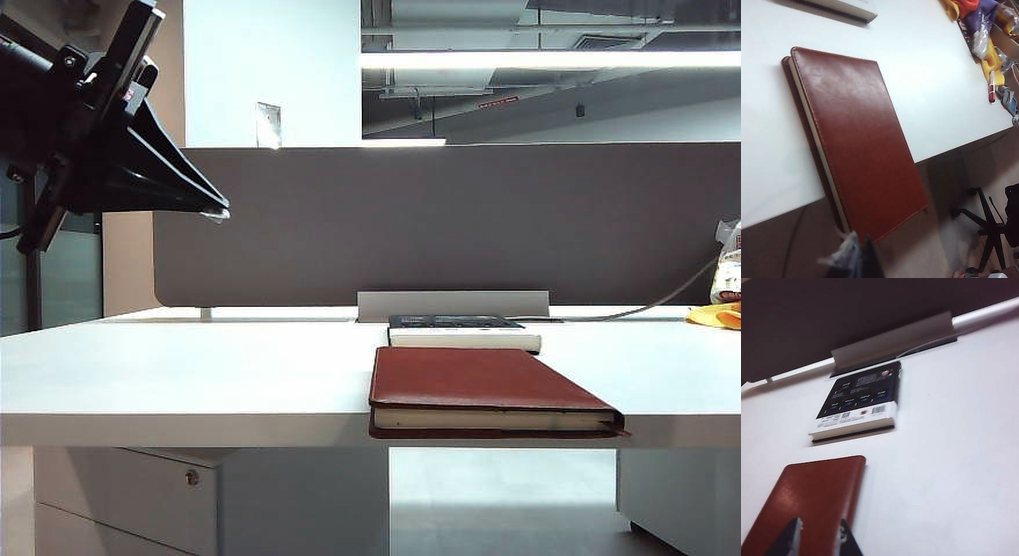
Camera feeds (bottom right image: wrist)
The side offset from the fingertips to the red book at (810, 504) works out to 38 mm left.
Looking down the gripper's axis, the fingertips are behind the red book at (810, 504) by 184 mm.
